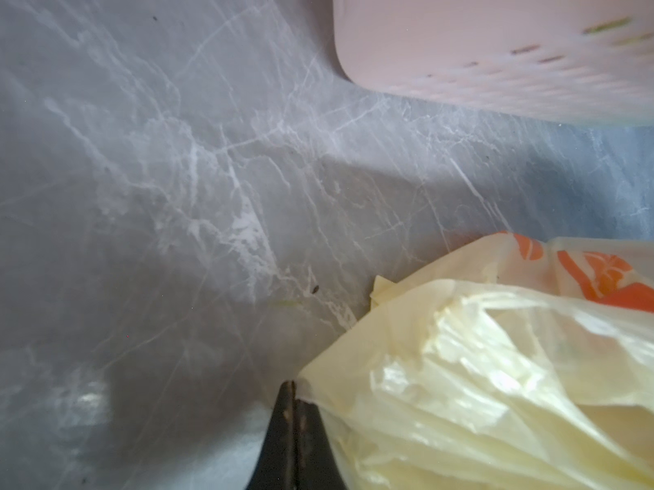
Prompt: Give me the range from the camera to point column 240, row 234. Answer in cm.
Response: 10.0

Prompt: At what distance from the camera does point column 600, row 201 appear? Answer in cm.
Response: 22.3

Prompt: Find the distance between point column 101, row 198 and the camera. Answer in cm.
Response: 7.9

Prompt: From this vantage point, how far off is point column 203, row 379? Answer in cm.
Response: 9.6

Prompt: Depth check: which is nearer the camera, point column 271, row 117 or point column 598, row 191?
Response: point column 271, row 117

Prompt: What's the camera depth reading for point column 387, row 222? Answer in cm.
Response: 13.1

